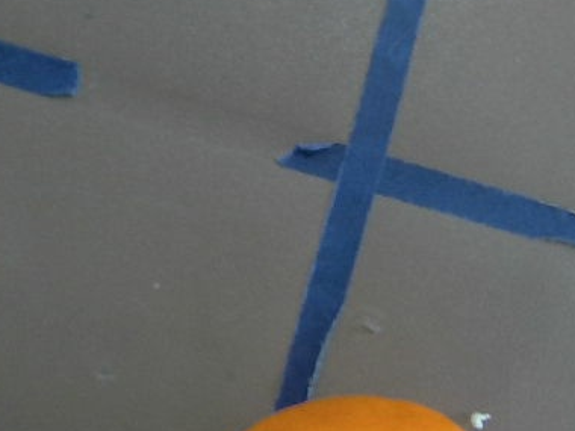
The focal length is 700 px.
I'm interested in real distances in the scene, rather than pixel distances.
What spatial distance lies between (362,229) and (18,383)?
89 millimetres

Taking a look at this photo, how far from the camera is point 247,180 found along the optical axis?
171 millimetres

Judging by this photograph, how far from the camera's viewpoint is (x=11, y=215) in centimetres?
16.6

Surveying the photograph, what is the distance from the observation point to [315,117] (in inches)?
6.83

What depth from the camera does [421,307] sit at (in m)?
0.174

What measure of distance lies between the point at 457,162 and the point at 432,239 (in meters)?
0.021

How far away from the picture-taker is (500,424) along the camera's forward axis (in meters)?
0.175

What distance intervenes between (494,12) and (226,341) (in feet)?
0.353

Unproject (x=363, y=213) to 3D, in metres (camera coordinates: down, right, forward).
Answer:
(0.000, 0.019, 0.174)

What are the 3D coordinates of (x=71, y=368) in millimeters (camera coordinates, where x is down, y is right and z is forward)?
(36, -50, 166)

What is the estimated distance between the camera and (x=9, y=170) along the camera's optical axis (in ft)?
0.547

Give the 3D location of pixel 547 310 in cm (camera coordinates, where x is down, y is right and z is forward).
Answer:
(2.4, 6.5, 17.7)

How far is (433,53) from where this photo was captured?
0.177 meters

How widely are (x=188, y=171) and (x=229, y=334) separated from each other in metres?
0.041

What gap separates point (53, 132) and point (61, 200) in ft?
0.054

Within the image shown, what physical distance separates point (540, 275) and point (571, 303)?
0.034ft

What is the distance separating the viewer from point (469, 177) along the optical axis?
17.6 centimetres

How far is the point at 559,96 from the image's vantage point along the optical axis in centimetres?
17.9
